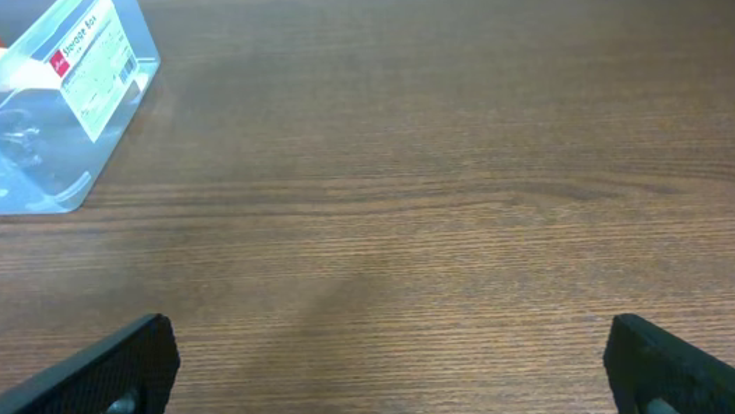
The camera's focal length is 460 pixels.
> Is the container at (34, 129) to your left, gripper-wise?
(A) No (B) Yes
(B) Yes
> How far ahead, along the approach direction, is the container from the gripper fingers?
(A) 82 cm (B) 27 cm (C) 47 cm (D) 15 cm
(D) 15 cm
